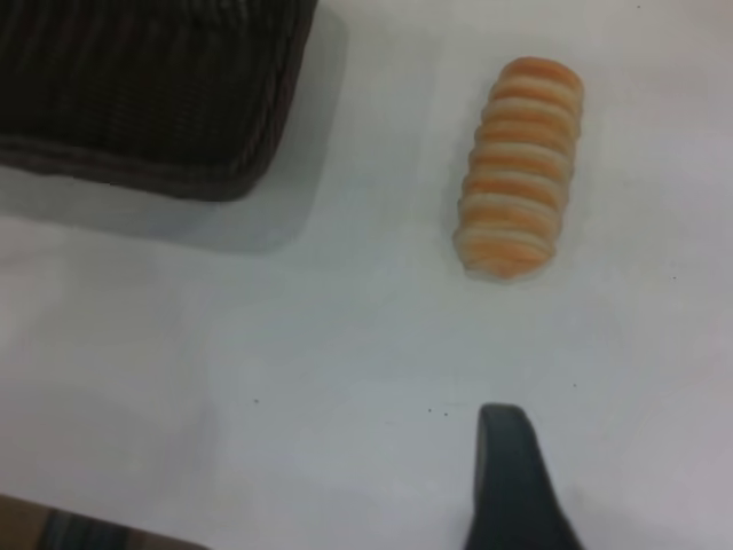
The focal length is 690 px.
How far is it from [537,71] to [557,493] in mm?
252

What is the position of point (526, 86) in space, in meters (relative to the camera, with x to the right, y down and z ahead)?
(0.101, -0.119, 0.429)

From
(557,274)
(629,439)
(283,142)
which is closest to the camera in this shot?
(629,439)

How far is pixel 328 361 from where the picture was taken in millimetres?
429

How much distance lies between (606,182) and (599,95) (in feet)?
0.208

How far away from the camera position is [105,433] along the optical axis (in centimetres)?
42.9

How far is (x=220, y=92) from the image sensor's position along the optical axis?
47.4 cm

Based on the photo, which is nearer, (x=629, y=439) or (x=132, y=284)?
(x=629, y=439)

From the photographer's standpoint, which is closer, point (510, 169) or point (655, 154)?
point (510, 169)

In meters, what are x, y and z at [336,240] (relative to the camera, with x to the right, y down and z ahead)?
(-0.016, -0.027, 0.454)

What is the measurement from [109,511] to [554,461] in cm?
26.1

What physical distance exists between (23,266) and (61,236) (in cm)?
3.1

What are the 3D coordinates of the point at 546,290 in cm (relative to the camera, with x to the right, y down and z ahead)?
(11.5, 0.6, 43.0)

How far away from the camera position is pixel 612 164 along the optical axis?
452 mm

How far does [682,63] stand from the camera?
1.538 feet

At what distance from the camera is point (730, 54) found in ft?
1.534

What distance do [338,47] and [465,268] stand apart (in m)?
0.188

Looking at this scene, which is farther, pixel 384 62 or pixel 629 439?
pixel 384 62

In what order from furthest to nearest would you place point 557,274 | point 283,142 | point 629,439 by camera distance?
point 283,142
point 557,274
point 629,439

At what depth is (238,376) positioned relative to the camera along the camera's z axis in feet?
1.416

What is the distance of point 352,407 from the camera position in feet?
1.375

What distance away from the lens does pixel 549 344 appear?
0.420 metres

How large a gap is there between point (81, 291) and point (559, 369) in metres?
0.307
